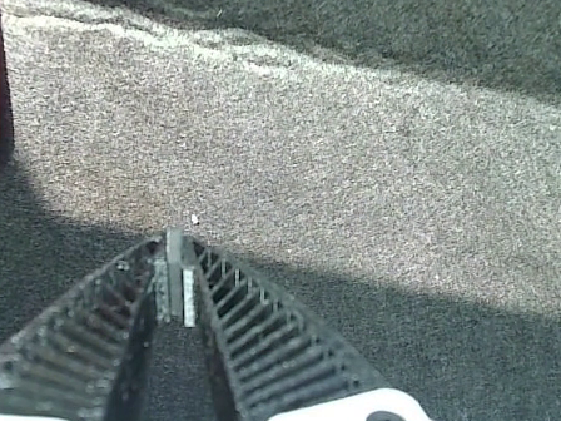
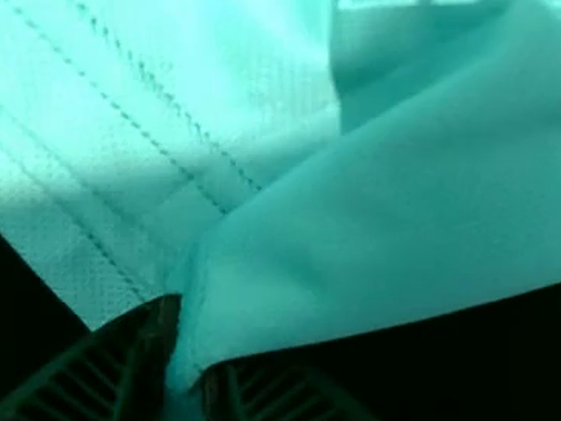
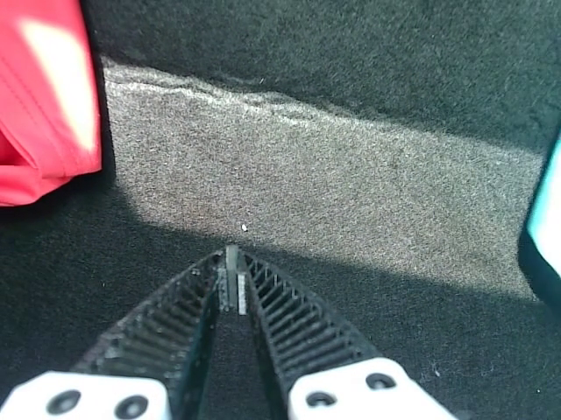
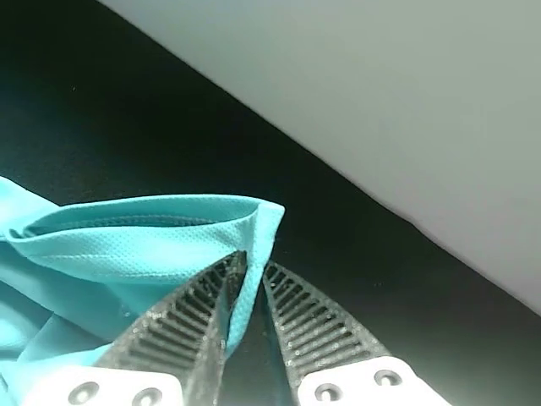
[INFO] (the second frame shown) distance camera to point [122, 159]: 11.9 centimetres.
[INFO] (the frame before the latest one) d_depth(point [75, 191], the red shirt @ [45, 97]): 3.0 centimetres.
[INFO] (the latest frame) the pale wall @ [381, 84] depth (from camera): 28.7 centimetres.
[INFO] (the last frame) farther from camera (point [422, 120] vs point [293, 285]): Point [422, 120].
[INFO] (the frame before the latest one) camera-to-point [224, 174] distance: 20.2 centimetres.
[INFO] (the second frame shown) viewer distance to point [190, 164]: 12.1 centimetres.
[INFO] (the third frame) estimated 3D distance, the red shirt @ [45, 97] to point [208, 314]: 13.0 centimetres.
